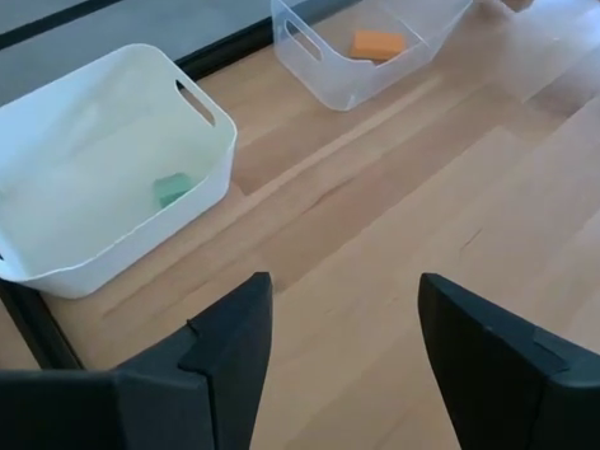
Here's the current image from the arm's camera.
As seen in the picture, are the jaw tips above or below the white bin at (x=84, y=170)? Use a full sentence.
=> In the picture, the jaw tips are below the white bin at (x=84, y=170).
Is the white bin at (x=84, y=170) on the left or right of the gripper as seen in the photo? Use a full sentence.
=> To center on the white bin, the arm must translate left.
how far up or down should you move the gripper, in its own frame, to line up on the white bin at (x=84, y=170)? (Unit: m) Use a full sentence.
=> The TCP, moving up or down in the gripper's own frame to center on the white bin at (x=84, y=170), needs to go 0.024 m down.
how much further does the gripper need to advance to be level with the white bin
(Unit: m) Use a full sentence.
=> Projected onto the approach axis, the distance from the fingertips to the white bin comes to 0.263 m.
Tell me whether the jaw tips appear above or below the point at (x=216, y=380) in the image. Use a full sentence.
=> The jaw tips appear above the point at (x=216, y=380) in the image.
